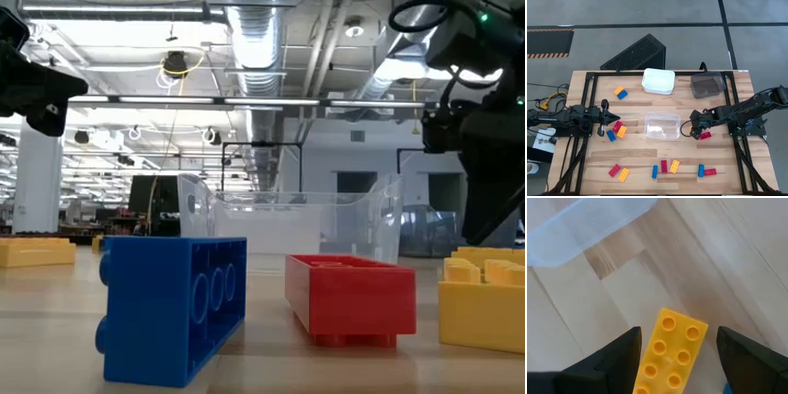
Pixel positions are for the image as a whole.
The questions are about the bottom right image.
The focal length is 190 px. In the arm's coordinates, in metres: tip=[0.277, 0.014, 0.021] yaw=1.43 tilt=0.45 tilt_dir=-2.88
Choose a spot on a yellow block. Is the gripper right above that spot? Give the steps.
Yellow block: at (669, 360)
Where the gripper would land: (682, 332)
Offset right in the image ≈ -0.008 m
Offset up in the image ≈ -0.017 m
Image right, in the arm's axes = (cos(yaw), sin(yaw)) = (cos(1.43), sin(1.43)) = (0.140, 0.990)
Image up, in the arm's axes = (-sin(yaw), cos(yaw)) = (-0.990, 0.140)
Move = offset right · image right + offset up · image up = -0.008 · (0.140, 0.990) + (-0.017) · (-0.990, 0.140) = (0.016, -0.010) m
New position = tip + move = (0.277, 0.014) + (0.016, -0.010) = (0.293, 0.004) m
Distance to move = √(0.016² + (-0.010)²) = 0.019 m
Lined up (within 0.02 m)? 0.019 < 0.02, so yes
